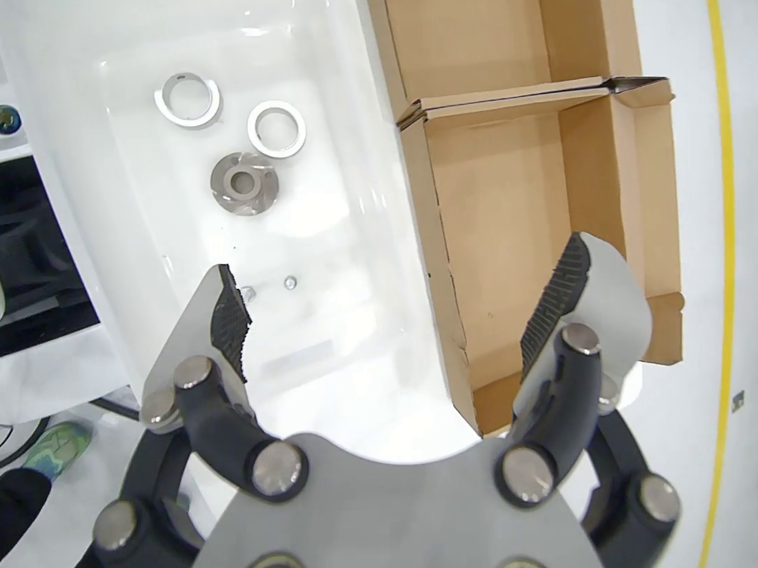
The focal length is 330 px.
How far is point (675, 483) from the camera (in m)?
1.725
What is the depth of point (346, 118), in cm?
31.9
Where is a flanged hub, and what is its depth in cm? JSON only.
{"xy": [242, 182], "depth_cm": 28.2}
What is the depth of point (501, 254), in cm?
38.8
